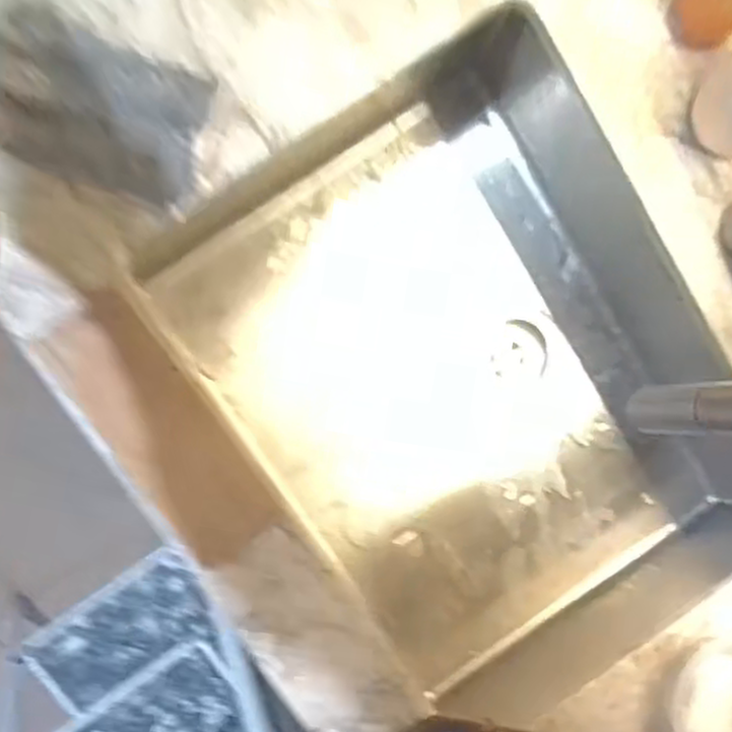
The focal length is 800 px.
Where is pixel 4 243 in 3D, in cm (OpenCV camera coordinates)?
(-26.0, -8.0, 62.5)

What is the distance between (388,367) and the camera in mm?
1260

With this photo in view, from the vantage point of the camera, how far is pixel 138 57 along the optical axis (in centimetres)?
63.1

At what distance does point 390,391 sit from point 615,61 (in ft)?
2.137

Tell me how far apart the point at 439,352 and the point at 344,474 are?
23.8cm

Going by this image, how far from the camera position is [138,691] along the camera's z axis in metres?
1.042

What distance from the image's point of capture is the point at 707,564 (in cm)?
82.1

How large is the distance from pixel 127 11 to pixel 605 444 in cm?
61.2

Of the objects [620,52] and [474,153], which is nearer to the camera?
[620,52]

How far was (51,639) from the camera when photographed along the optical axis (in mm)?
1282

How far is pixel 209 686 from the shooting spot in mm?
1032

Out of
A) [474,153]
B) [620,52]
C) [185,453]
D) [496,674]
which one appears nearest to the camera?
[185,453]

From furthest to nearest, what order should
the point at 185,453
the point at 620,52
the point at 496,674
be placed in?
the point at 496,674, the point at 620,52, the point at 185,453

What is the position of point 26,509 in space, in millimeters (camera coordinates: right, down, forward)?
(-648, 285, 1544)

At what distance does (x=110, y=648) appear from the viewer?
127.3 cm

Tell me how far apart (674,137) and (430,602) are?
1.679ft

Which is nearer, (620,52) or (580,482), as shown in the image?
(620,52)

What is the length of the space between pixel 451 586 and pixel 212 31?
565 mm

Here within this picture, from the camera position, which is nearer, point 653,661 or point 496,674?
point 653,661

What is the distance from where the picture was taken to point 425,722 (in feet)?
2.048

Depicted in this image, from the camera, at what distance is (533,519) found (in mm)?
882

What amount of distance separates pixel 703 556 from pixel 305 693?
0.479 metres

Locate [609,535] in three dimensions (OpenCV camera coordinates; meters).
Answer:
(0.285, 0.200, 0.894)
